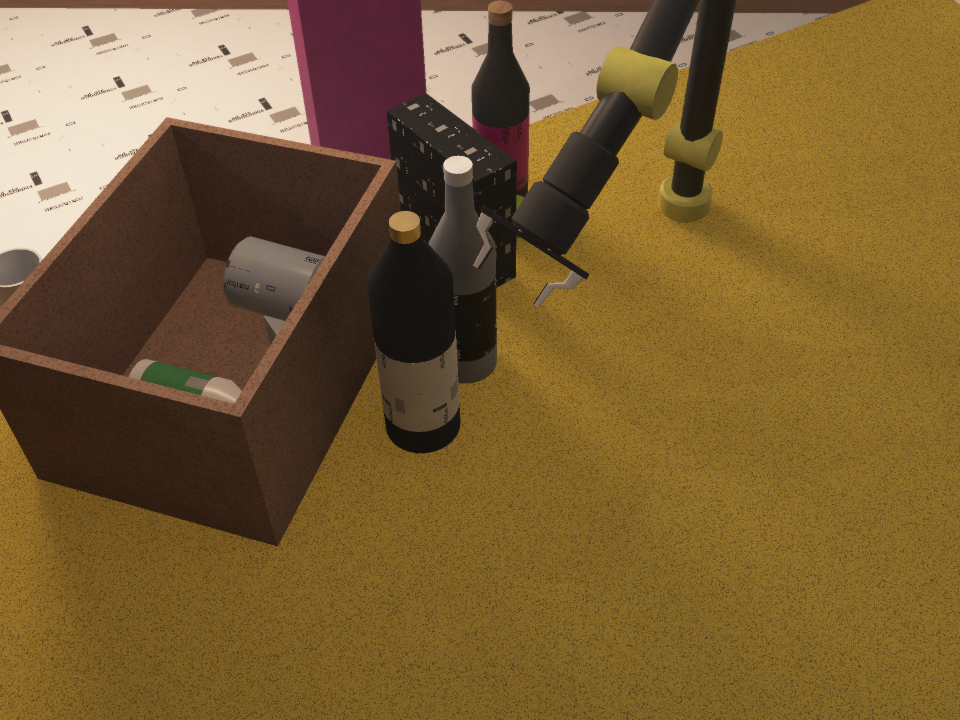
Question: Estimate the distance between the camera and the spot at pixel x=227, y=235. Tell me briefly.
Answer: I'd estimate 143 centimetres.

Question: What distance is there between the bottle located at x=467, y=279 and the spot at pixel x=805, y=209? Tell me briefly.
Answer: 59 centimetres or so.

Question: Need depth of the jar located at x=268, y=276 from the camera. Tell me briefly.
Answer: Around 125 centimetres.

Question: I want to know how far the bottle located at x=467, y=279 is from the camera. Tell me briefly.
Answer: Estimated at 119 centimetres.

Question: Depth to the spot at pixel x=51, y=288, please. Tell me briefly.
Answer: Roughly 116 centimetres from the viewpoint.

